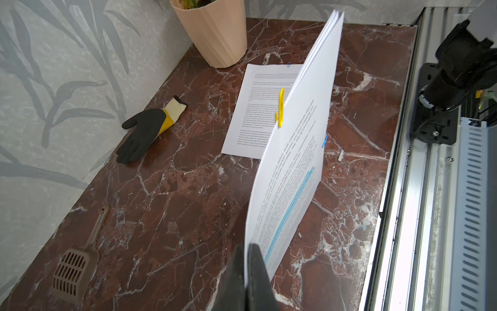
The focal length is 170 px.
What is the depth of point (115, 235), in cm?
43.0
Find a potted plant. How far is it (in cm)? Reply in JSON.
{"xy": [213, 20], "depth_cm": 44.1}
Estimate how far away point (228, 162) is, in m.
0.443
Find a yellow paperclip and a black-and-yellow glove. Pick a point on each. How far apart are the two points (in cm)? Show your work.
Yellow paperclip: pixel (280, 119), depth ≈ 8.8 cm
Black-and-yellow glove: pixel (152, 121), depth ≈ 51.7 cm
Difference in the image plane ≈ 30.7 cm
Depth difference = 51.7 - 8.8 = 42.9 cm
Distance = √(difference in the image plane² + depth difference²) = √(30.7² + 42.9²) = 52.8 cm
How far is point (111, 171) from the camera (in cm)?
51.7
